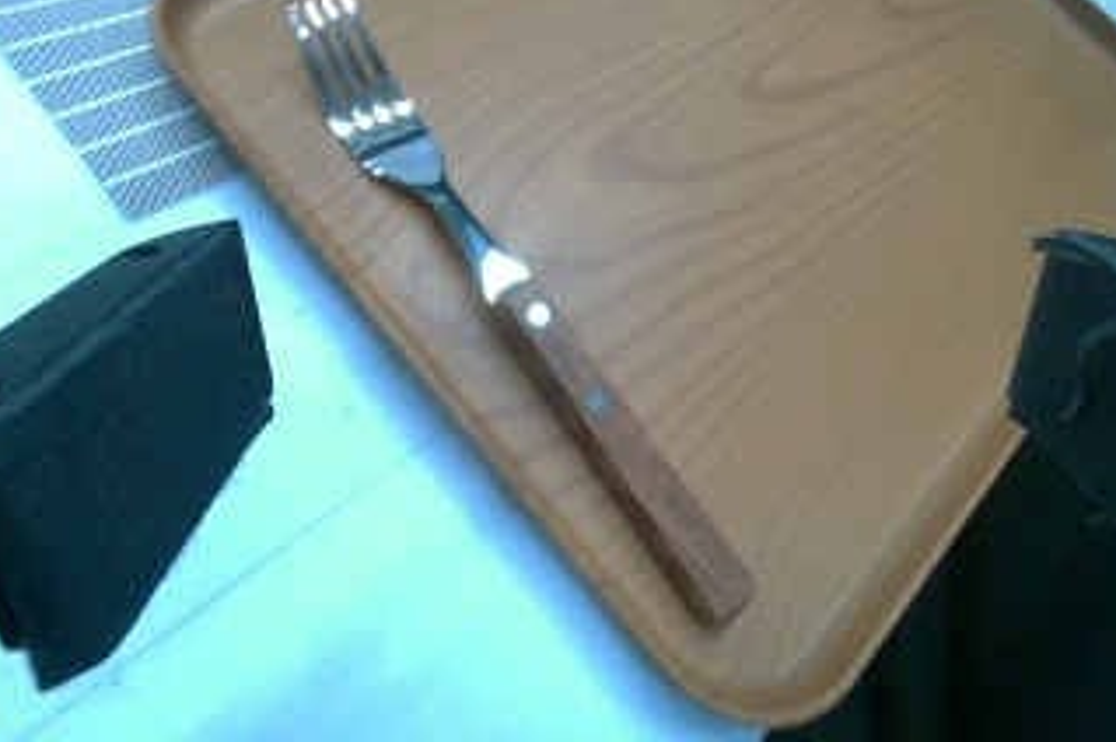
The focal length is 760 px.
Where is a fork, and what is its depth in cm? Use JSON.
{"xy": [372, 120], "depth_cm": 21.9}
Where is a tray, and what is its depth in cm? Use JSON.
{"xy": [774, 106], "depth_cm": 27.9}
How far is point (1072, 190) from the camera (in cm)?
31.1
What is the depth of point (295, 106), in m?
0.219
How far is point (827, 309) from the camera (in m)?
0.243
